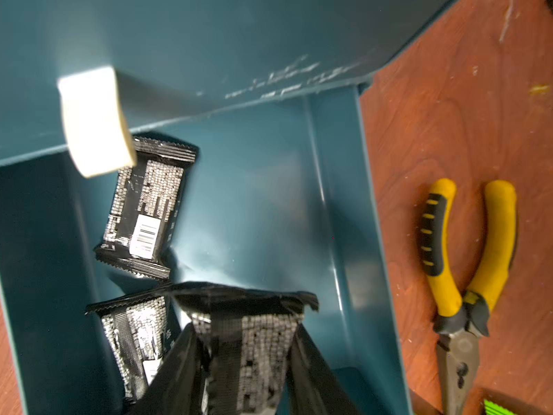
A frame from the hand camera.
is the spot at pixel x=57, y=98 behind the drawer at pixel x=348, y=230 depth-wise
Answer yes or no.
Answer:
no
